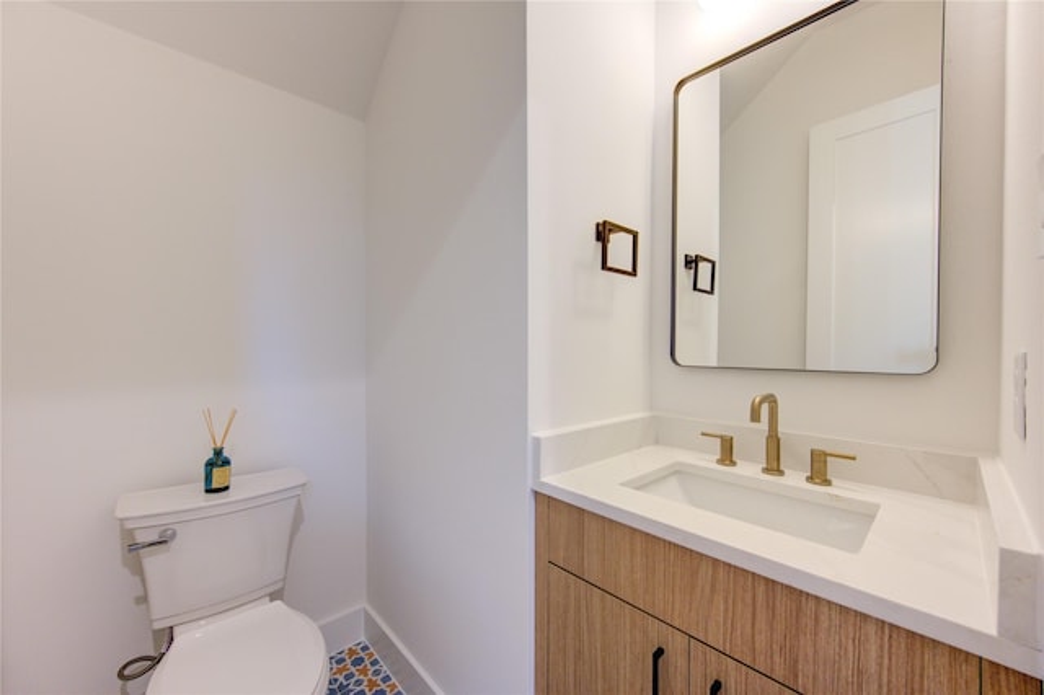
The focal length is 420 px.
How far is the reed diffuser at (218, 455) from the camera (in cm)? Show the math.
Opposite edges: (209, 410), (206, 493)
Actual size ≈ 25.7 cm
Size in the image = √((209 − 206)² + (493 − 410)²) = 83 px
Depth = focal length × actual size / size in the image = 420 × 25.7 / 83 = 130.0 cm
